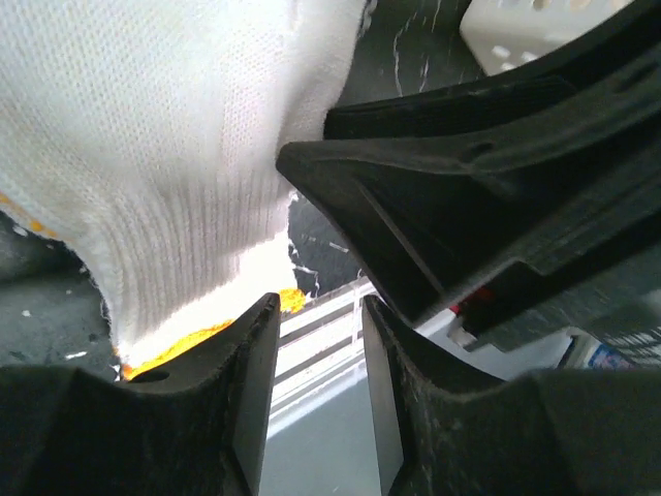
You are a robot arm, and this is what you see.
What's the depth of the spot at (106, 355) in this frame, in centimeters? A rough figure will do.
Approximately 16 cm.
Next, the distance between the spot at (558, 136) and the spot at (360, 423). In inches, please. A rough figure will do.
Estimated: 12 in.
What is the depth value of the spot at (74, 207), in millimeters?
Approximately 115 mm.
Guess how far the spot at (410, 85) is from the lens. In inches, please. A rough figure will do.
Maybe 8 in.
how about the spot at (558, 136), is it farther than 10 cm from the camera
Nope
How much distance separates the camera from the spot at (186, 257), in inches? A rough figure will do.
The camera is 6 in from the spot at (186, 257).
